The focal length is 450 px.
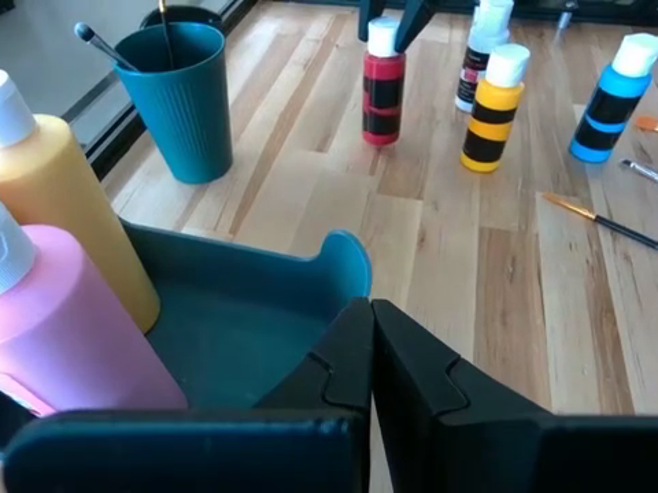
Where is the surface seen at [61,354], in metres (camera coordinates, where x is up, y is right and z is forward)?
(-0.035, -0.088, 0.145)

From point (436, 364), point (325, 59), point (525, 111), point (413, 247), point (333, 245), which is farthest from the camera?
point (325, 59)

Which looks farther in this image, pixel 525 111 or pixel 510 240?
pixel 525 111

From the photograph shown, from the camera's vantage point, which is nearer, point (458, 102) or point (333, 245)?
point (333, 245)

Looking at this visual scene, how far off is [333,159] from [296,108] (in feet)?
0.30

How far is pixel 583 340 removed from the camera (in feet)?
0.89

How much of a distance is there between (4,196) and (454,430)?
0.20m

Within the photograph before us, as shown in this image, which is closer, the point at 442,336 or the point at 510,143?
the point at 442,336

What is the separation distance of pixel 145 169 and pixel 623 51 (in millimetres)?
395

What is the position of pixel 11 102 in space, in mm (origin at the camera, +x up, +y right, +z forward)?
(57, -125, 174)

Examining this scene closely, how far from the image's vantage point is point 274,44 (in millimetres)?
549

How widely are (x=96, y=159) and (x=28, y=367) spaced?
11.24 inches

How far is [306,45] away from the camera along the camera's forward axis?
54.4 centimetres

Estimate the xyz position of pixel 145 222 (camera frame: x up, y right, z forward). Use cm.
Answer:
(1.9, -14.4, 35.0)

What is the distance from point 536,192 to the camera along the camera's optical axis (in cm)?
36.0

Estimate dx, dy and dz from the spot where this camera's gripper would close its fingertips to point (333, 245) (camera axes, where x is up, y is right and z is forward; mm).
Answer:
(20, -8, 126)

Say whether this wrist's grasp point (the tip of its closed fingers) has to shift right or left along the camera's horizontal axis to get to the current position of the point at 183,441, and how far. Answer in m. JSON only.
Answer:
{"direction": "left", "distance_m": 0.022}

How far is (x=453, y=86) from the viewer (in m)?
0.47

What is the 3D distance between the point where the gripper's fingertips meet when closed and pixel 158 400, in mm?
143

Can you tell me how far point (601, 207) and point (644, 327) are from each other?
11.0 centimetres

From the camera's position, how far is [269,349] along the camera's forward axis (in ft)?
0.89

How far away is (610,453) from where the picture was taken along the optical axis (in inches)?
1.38

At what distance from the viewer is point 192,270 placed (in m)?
0.28

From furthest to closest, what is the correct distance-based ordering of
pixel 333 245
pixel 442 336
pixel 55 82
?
pixel 55 82 > pixel 442 336 > pixel 333 245

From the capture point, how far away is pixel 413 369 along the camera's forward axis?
2.76 inches

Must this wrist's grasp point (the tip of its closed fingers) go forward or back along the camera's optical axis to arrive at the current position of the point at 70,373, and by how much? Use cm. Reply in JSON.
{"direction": "forward", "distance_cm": 4.3}

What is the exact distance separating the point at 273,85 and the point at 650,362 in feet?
1.36
